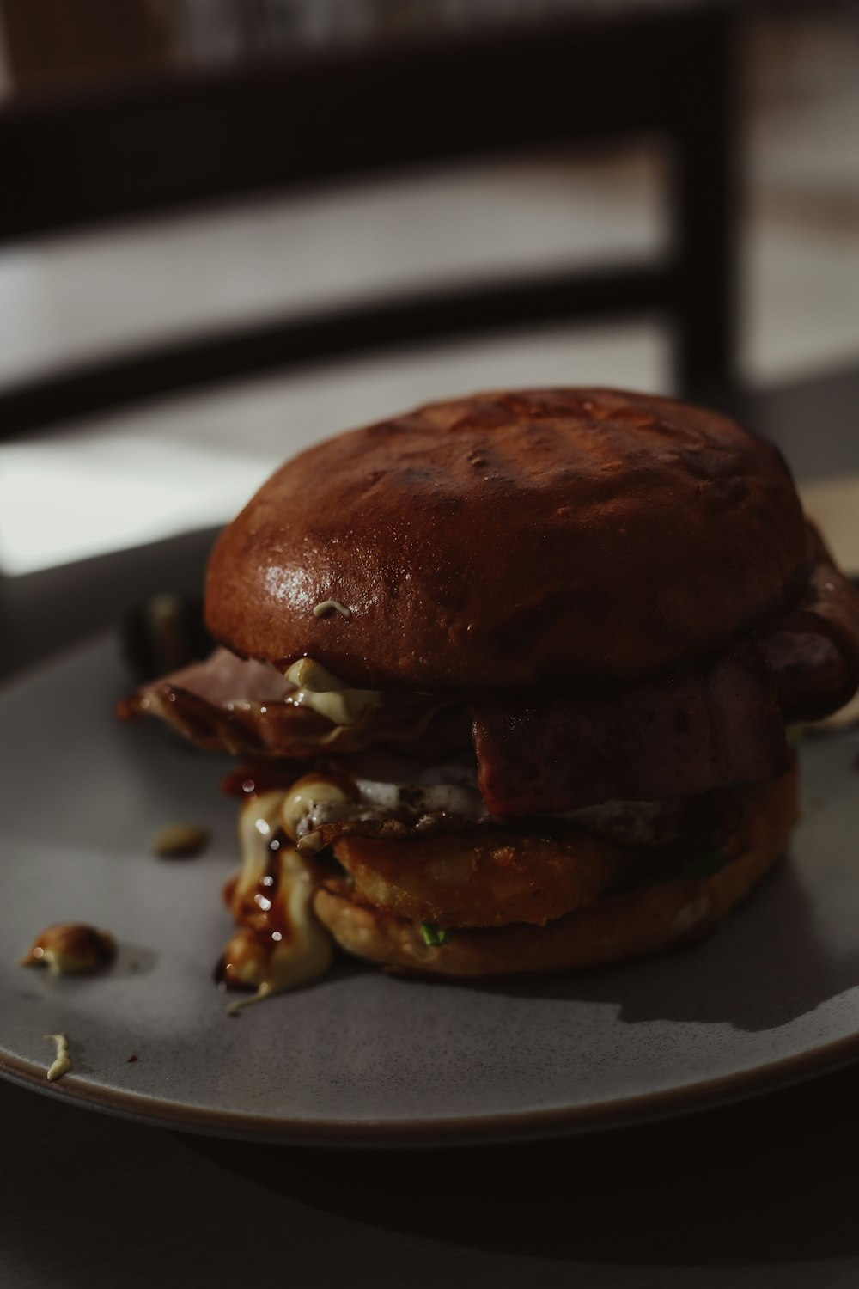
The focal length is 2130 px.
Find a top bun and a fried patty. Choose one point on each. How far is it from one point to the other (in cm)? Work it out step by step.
Top bun: pixel (510, 544), depth ≈ 37.5 cm
Fried patty: pixel (483, 876), depth ≈ 38.8 cm
Gap in the image plane ≈ 6.0 cm
Depth gap = 38.8 - 37.5 = 1.3 cm
Total distance = √(gap in the image plane² + depth gap²) = √(6.0² + 1.3²) = 6.1 cm
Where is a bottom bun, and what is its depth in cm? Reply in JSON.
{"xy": [585, 925], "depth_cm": 39.1}
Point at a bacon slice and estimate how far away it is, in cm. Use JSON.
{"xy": [272, 718], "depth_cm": 39.4}
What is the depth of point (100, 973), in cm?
40.4
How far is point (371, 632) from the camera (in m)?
0.380
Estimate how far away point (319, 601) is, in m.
0.386
